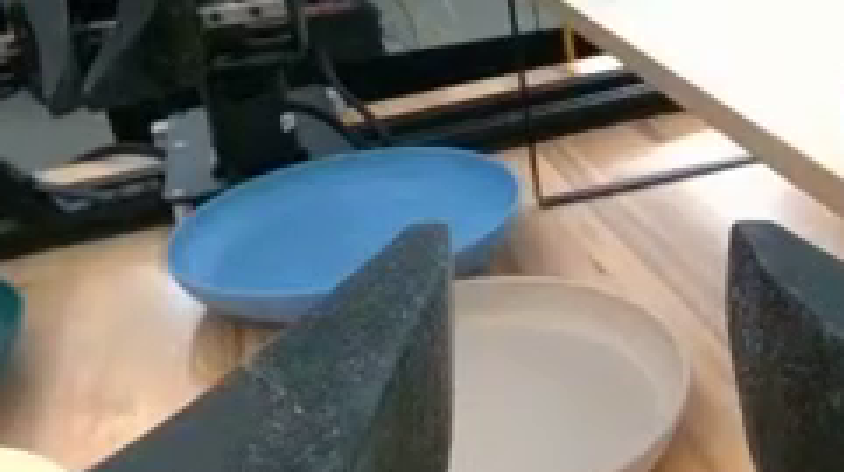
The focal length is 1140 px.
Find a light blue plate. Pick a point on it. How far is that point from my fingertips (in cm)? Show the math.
Where the fingertips would meet: pixel (607, 262), depth ≈ 10.9 cm
Light blue plate: pixel (288, 232), depth ≈ 64.7 cm
Forward = object depth - fingertip depth = 64.7 - 10.9 = 53.8 cm
Right of the fingertips ≈ -12.9 cm
Down from the fingertips ≈ 7.4 cm
Total distance = sqrt(forward^2 + right^2 + down^2) = sqrt(53.8^2 + (-12.9)^2 + 7.4^2) = 55.8 cm
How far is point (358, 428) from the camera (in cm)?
6.9
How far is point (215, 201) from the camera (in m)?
0.660
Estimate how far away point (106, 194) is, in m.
0.737
